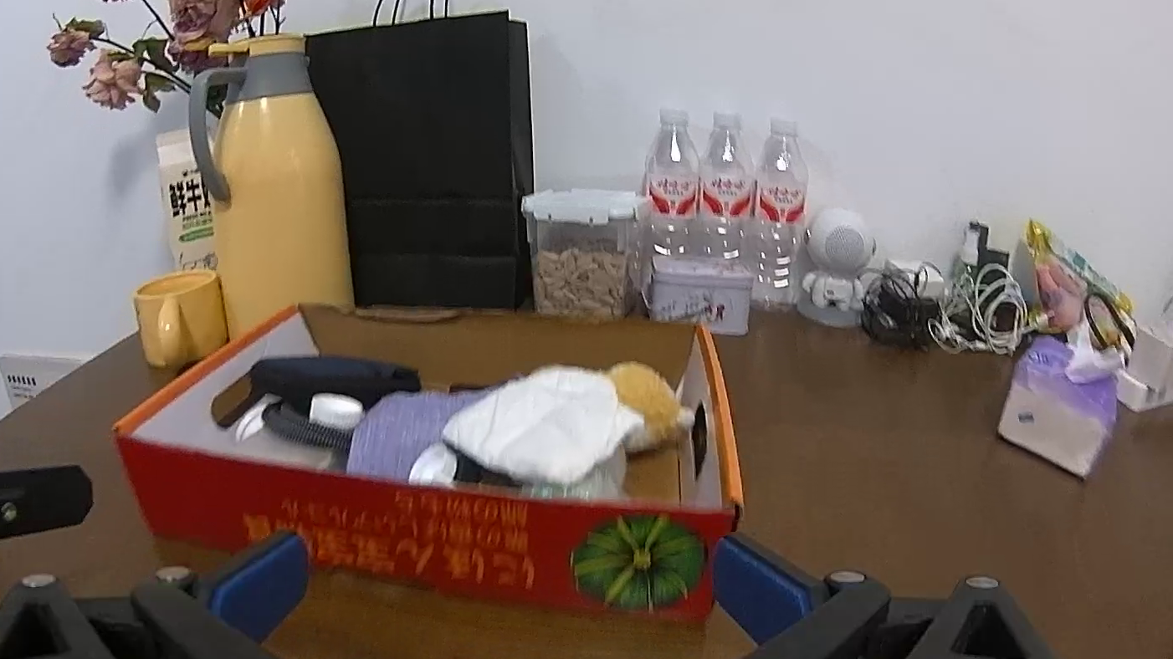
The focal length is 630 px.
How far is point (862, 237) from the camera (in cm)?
60.6
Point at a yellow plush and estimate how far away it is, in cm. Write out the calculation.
Location: (638, 384)
Edges: (641, 364), (663, 444)
Apparent size = sqrt((663 - 641)^2 + (444 - 364)^2) = 83 px
True size ≈ 5.3 cm
Depth = focal length * true size / apparent size = 630 * 5.3 / 83 = 40.2 cm
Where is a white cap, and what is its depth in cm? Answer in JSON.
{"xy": [332, 411], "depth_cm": 35.1}
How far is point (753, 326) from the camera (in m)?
0.642
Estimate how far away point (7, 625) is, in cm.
6.0
